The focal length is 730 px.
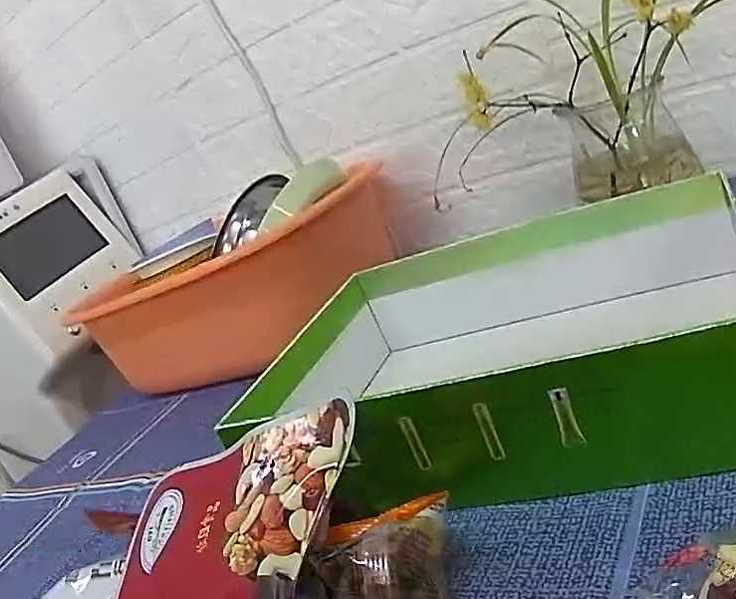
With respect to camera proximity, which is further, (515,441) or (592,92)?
(592,92)

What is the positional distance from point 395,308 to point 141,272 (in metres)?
0.324

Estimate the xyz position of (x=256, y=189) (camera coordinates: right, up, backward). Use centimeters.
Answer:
(-9.5, 9.7, -64.1)

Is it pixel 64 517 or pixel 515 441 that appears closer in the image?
pixel 515 441

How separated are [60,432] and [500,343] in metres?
0.634

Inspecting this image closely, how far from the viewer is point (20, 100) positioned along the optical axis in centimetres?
97.2

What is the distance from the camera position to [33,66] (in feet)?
3.056

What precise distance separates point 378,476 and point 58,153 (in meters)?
0.831

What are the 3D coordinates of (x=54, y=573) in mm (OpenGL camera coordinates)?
(-218, -187, -458)

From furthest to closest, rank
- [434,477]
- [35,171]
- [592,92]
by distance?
[35,171] → [592,92] → [434,477]

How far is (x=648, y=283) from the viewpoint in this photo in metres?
0.470

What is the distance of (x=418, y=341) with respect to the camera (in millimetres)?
555

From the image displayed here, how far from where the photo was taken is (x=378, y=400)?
33.4cm

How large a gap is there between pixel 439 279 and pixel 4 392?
0.654 m

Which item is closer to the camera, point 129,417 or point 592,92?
point 592,92

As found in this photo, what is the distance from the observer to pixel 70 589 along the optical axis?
0.420 meters

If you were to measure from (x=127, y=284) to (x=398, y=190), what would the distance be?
1.012 ft

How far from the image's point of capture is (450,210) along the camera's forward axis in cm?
78.0

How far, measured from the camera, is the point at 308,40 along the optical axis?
757 millimetres

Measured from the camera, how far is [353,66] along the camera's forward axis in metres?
0.750

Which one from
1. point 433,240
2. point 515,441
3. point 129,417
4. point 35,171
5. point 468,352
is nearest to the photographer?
point 515,441

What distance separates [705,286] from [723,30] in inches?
11.05

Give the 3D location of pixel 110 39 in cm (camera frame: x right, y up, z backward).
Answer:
(-31.3, 33.7, -85.9)
